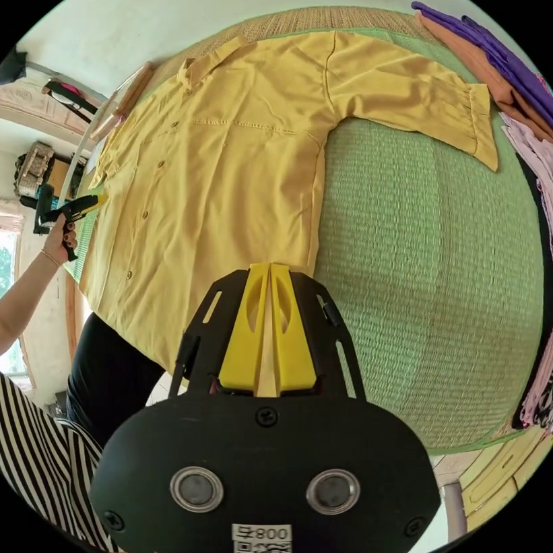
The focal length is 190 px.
Nearer to camera: pixel (403, 298), or pixel (217, 174)?

Pixel (403, 298).

Nearer to camera: pixel (116, 178), or pixel (140, 275)?

Pixel (140, 275).

Nearer to camera: pixel (298, 126), or pixel (107, 330)?

Pixel (298, 126).

Along the viewing direction, how far away is pixel (400, 190)?

176 millimetres.

Please determine how far apart pixel (298, 126) and pixel (116, 178) are.

557 millimetres.

